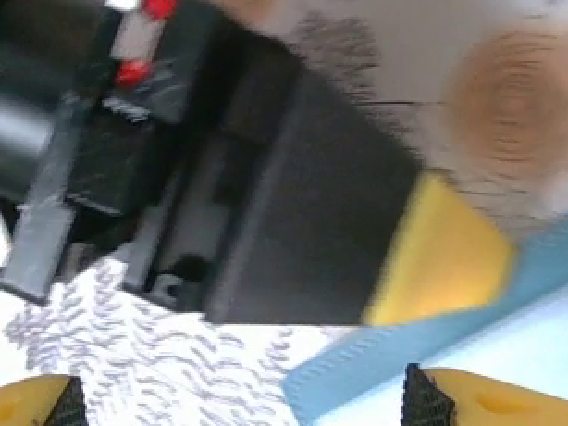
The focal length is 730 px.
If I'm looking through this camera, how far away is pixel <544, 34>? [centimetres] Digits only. 18.7
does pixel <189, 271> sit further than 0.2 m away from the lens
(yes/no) no
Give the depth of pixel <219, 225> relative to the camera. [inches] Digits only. 6.3
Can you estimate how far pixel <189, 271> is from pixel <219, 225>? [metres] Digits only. 0.013
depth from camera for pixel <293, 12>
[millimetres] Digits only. 234
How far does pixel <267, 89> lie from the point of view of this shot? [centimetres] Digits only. 15.0
